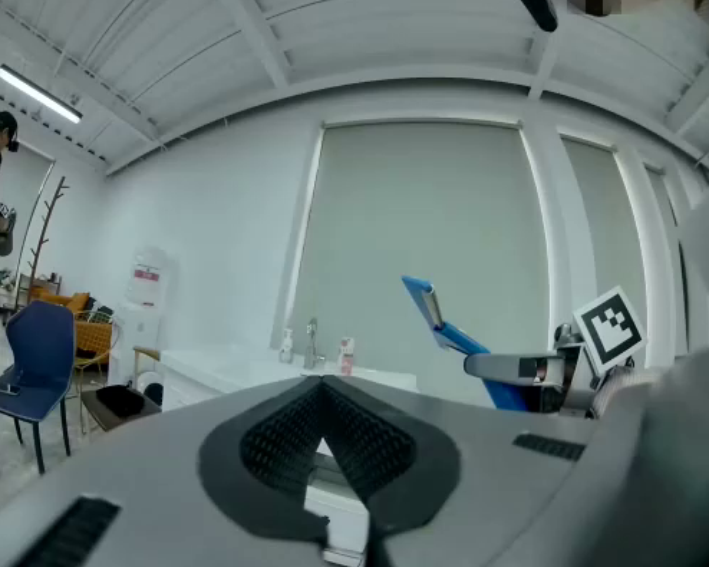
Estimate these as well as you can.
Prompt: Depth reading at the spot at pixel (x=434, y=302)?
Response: 8.4 inches.

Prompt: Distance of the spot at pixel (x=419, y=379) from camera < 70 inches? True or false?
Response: True.

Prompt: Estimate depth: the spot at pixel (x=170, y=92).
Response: 46.0 inches.

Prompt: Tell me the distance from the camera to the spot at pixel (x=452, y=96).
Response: 46.3 inches.

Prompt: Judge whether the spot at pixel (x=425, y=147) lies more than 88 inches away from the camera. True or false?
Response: False.

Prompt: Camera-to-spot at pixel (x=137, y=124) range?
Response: 51.2 inches.

